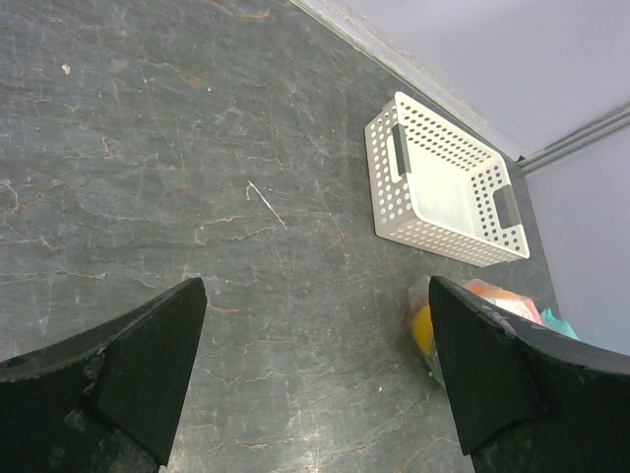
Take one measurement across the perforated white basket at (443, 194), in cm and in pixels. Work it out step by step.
Actual size ≈ 23.2 cm
Edge pixels: (436, 114), (454, 258)
Size in the image = √((454 - 436)² + (258 - 114)²) = 145 px
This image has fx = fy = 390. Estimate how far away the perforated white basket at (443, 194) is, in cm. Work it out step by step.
Depth = focal length × actual size / size in the image = 390 × 23.2 / 145 = 62.4 cm
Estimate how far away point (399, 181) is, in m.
0.511
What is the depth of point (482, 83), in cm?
82.1
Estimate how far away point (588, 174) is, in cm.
90.3
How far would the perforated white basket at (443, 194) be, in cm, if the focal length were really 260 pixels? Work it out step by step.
Depth = focal length × actual size / size in the image = 260 × 23.2 / 145 = 41.6 cm
